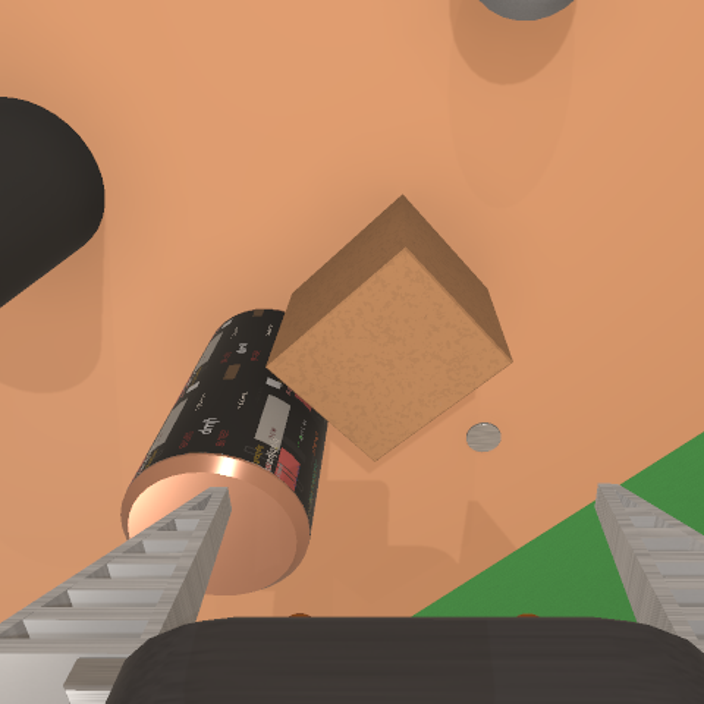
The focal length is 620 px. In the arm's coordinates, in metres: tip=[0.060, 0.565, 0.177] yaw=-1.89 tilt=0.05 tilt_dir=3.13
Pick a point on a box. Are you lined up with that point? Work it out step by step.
Box: pixel (389, 333)
Going straight down, the gripper lands at: (404, 333)
Offset right in the image ≈ -0.005 m
Offset up in the image ≈ -0.001 m
Image right, in the arm's axes = (cos(yaw), sin(yaw)) = (cos(-1.89), sin(-1.89)) = (-0.314, -0.949)
Image up, in the arm's axes = (-sin(yaw), cos(yaw)) = (0.949, -0.314)
Move = offset right × image right + offset up × image up = -0.005 × (-0.314, -0.949) + (-0.001) × (0.949, -0.314) = (0.001, 0.005) m
New position = tip + move = (0.060, 0.565) + (0.001, 0.005) = (0.061, 0.570) m
Length of the move = √(0.001² + 0.005²) = 0.005 m
Lined up (within 0.02 m)? 0.005 < 0.02, so yes
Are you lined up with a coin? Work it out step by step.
Coin: pixel (483, 437)
Going straight down, the gripper lands at: (404, 333)
Offset right in the image ≈ 0.043 m
Offset up in the image ≈ -0.103 m
Image right, in the arm's axes = (cos(yaw), sin(yaw)) = (cos(-1.89), sin(-1.89)) = (-0.314, -0.949)
Image up, in the arm's axes = (-sin(yaw), cos(yaw)) = (0.949, -0.314)
Move = offset right × image right + offset up × image up = 0.043 × (-0.314, -0.949) + (-0.103) × (0.949, -0.314) = (-0.111, -0.008) m
New position = tip + move = (0.060, 0.565) + (-0.111, -0.008) = (-0.051, 0.557) m
Length of the move = √((-0.111)² + (-0.008)²) = 0.111 m
Lined up (within 0.02 m)? 0.111 ≥ 0.02, so no
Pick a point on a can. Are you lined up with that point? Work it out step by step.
Can: pixel (239, 452)
Going straight down, the gripper lands at: (404, 333)
Offset right in the image ≈ -0.056 m
Offset up in the image ≈ -0.023 m
Image right, in the arm's axes = (cos(yaw), sin(yaw)) = (cos(-1.89), sin(-1.89)) = (-0.314, -0.949)
Image up, in the arm's axes = (-sin(yaw), cos(yaw)) = (0.949, -0.314)
Move = offset right × image right + offset up × image up = -0.056 × (-0.314, -0.949) + (-0.023) × (0.949, -0.314) = (-0.004, 0.060) m
New position = tip + move = (0.060, 0.565) + (-0.004, 0.060) = (0.056, 0.625) m
Length of the move = √((-0.004)² + 0.060²) = 0.060 m
Lined up (within 0.02 m)? 0.060 ≥ 0.02, so no
